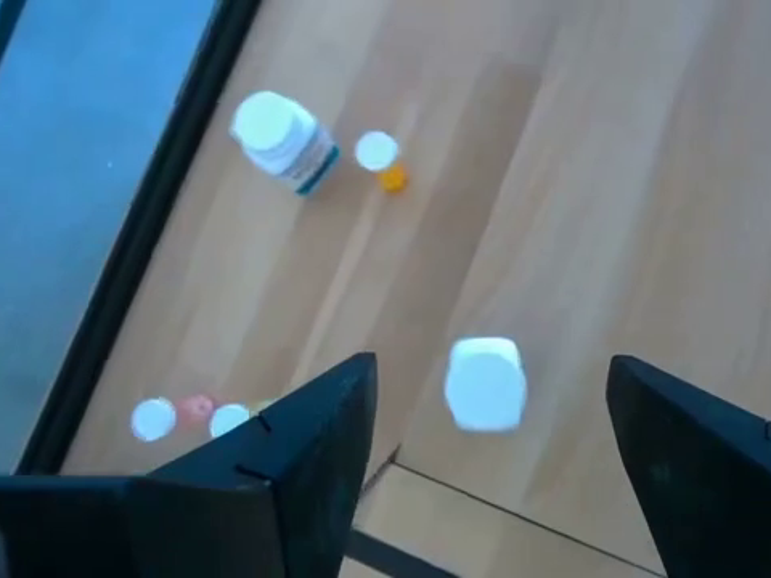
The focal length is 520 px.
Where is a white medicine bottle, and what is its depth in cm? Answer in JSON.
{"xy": [286, 142], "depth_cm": 33.5}
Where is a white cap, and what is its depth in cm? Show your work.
Location: (485, 382)
Edges: (445, 384), (526, 384)
Size in pixels = 526 − 445 = 81 px
True size ≈ 4.0 cm
Depth = focal length × true size / size in pixels = 520 × 4.0 / 81 = 25.7 cm
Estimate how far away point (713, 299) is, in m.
0.333
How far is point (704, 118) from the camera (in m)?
0.345
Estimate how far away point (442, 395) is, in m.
0.343
